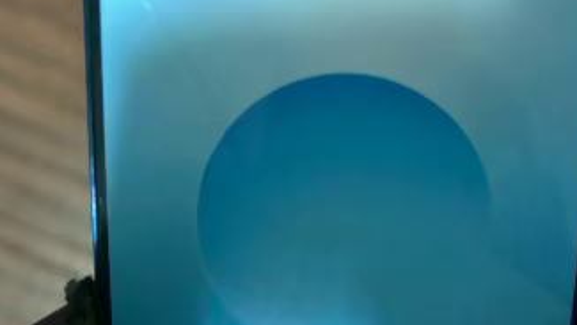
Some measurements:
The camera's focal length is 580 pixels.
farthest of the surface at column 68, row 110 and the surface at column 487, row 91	the surface at column 68, row 110
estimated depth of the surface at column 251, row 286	87 millimetres
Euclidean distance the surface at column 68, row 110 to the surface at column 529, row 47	75 millimetres
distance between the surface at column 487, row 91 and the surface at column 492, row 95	1 millimetre
